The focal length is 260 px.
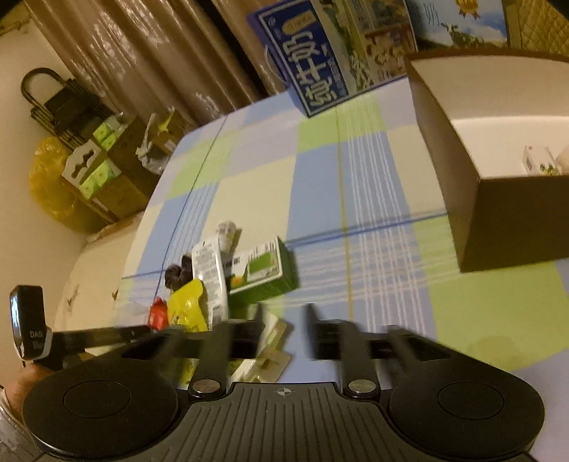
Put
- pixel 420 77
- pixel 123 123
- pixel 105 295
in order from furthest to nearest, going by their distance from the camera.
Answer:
pixel 123 123
pixel 105 295
pixel 420 77

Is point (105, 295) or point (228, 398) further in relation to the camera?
point (105, 295)

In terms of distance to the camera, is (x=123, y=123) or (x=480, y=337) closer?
(x=480, y=337)

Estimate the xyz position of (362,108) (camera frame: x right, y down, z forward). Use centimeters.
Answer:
(13.9, -24.1, 40.8)

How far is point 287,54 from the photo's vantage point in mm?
354

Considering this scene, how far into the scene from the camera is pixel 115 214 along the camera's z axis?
3.955ft

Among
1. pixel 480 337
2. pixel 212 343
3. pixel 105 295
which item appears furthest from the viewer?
pixel 105 295

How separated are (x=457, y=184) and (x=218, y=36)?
4.833 ft

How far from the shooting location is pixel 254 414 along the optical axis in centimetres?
4.8

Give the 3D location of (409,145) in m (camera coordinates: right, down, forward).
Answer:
(0.174, -0.138, 0.318)

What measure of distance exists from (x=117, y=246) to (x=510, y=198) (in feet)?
4.561

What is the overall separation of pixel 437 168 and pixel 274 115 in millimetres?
379

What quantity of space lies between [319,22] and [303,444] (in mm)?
489

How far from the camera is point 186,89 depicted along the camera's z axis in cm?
138.4

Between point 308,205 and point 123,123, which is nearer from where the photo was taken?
point 308,205

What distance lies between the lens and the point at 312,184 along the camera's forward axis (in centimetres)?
35.5

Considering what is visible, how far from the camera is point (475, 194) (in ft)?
0.432

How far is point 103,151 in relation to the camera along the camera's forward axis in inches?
47.13

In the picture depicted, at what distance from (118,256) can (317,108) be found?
1.093 metres

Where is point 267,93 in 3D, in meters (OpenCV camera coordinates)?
(-0.089, -0.907, 1.396)

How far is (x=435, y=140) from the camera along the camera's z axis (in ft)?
0.738

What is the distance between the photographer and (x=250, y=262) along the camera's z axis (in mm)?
289

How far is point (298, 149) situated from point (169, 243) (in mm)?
266
